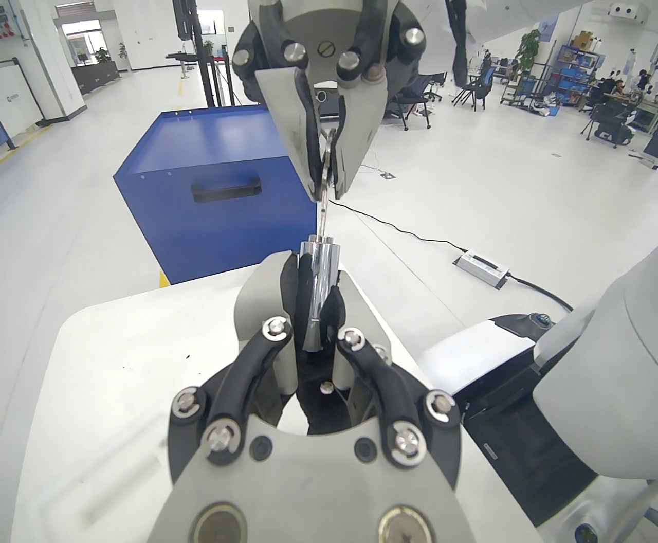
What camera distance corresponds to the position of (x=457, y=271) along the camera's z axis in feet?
4.89

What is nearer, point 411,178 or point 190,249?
point 190,249

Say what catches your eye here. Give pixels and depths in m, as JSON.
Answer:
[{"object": "lock", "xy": [317, 279], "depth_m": 0.108}, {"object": "short white strip", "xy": [123, 491], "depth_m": 0.259}, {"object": "blue cabinet", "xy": [206, 170], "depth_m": 0.489}]

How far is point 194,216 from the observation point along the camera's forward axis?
534 mm

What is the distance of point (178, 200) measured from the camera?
1.653 feet

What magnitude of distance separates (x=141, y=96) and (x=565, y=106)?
29.525ft

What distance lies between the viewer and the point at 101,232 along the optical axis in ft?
5.58

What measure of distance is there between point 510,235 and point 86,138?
17.143ft

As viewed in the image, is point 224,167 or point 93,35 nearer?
point 224,167

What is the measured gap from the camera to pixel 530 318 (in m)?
0.79

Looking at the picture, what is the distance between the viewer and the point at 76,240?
5.350 ft

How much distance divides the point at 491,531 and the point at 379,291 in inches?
45.05

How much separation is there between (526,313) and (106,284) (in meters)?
2.32

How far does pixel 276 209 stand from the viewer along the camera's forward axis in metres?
0.58

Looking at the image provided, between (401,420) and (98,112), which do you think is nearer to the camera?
(401,420)

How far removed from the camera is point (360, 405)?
79 millimetres

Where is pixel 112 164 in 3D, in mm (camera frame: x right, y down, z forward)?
(-2212, -1229, 2560)

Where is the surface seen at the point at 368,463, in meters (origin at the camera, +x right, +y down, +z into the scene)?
(0.013, 0.044, 0.057)
